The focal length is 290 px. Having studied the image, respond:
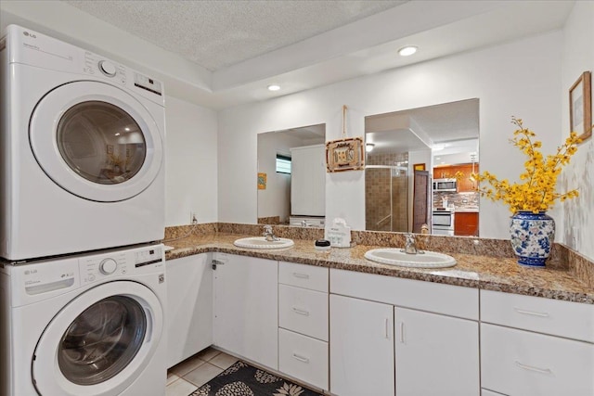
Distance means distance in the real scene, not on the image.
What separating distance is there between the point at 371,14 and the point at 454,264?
1541 millimetres

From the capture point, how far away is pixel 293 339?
6.02 ft

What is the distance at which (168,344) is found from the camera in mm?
1915

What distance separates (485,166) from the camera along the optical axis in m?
1.80

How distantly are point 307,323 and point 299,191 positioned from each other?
1144 millimetres

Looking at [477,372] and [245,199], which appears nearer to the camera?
[477,372]

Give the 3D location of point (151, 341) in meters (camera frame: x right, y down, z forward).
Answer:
(-0.76, 0.75, 1.51)

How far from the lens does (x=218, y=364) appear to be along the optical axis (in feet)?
6.95

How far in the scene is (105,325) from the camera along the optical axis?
4.65 feet

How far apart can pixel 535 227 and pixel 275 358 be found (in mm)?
1681

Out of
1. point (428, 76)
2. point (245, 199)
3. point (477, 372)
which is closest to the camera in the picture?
point (477, 372)

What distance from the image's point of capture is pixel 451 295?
1351 mm

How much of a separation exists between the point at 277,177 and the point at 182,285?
122cm

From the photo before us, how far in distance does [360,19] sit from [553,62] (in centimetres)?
112

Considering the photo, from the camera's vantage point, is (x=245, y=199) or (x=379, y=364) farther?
(x=245, y=199)

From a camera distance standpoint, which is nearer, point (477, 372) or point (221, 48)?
point (477, 372)

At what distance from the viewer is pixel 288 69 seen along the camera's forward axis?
2.13 metres

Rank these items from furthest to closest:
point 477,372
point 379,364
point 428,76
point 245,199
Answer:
point 245,199
point 428,76
point 379,364
point 477,372

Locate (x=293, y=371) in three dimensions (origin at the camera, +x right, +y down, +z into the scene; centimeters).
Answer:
(-2, 110, 184)

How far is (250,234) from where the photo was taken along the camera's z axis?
9.27 ft

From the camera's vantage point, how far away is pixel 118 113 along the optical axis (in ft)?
4.72

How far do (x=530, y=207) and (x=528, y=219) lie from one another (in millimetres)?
62

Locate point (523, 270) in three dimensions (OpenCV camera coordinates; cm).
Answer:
(112, 36, 143)
